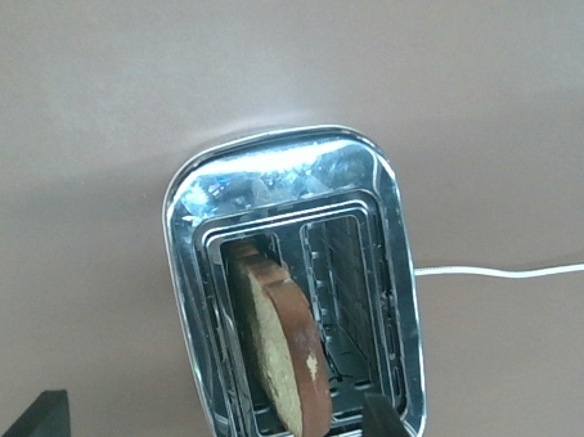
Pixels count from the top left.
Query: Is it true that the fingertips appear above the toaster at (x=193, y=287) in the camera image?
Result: No.
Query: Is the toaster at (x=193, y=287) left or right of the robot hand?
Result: Left!
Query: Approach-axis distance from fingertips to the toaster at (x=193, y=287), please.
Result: 15.3 centimetres.
